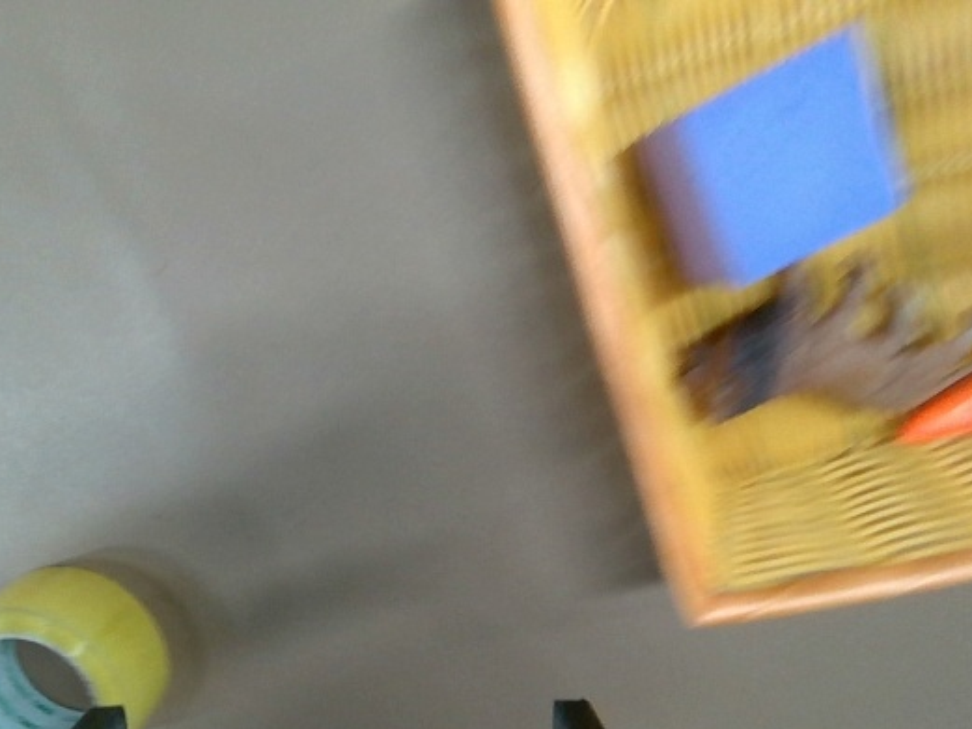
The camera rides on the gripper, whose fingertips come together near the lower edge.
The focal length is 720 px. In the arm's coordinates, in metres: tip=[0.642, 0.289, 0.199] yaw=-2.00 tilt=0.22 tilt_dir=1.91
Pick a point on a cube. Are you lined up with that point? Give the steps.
Cube: at (784, 166)
Going straight down, the gripper lands at: (428, 467)
Error right in the image: about 0.125 m
Error up in the image: about 0.128 m
Image right, in the arm's axes = (cos(yaw), sin(yaw)) = (cos(-2.00), sin(-2.00)) = (-0.416, -0.909)
Image up, in the arm's axes = (-sin(yaw), cos(yaw)) = (0.909, -0.416)
Move = error right * image right + error up * image up = 0.125 * (-0.416, -0.909) + 0.128 * (0.909, -0.416) = (0.064, -0.167) m
Target = tip + move = (0.642, 0.289) + (0.064, -0.167) = (0.706, 0.122) m
Distance to move = sqrt(0.064^2 + (-0.167)^2) = 0.179 m
Lined up (within 0.02 m)? 0.179 >= 0.02, so no
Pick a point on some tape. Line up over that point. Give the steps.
Tape: at (0, 722)
Going straight down, the gripper lands at: (428, 467)
Error right in the image: about -0.222 m
Error up in the image: about -0.136 m
Image right, in the arm's axes = (cos(yaw), sin(yaw)) = (cos(-2.00), sin(-2.00)) = (-0.416, -0.909)
Image up, in the arm's axes = (-sin(yaw), cos(yaw)) = (0.909, -0.416)
Move = error right * image right + error up * image up = -0.222 * (-0.416, -0.909) + (-0.136) * (0.909, -0.416) = (-0.031, 0.258) m
Target = tip + move = (0.642, 0.289) + (-0.031, 0.258) = (0.611, 0.547) m
Distance to move = sqrt((-0.031)^2 + 0.258^2) = 0.260 m
Lined up before moving (within 0.02 m)? 0.260 >= 0.02, so no
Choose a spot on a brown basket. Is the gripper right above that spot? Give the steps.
Brown basket: at (788, 508)
Going straight down, the gripper lands at: (428, 467)
Error right in the image: about 0.157 m
Error up in the image: about -0.006 m
Image right, in the arm's axes = (cos(yaw), sin(yaw)) = (cos(-2.00), sin(-2.00)) = (-0.416, -0.909)
Image up, in the arm's axes = (-sin(yaw), cos(yaw)) = (0.909, -0.416)
Move = error right * image right + error up * image up = 0.157 * (-0.416, -0.909) + (-0.006) * (0.909, -0.416) = (-0.071, -0.140) m
Target = tip + move = (0.642, 0.289) + (-0.071, -0.140) = (0.571, 0.149) m
Distance to move = sqrt((-0.071)^2 + (-0.140)^2) = 0.157 m
Lined up (within 0.02 m)? 0.157 >= 0.02, so no
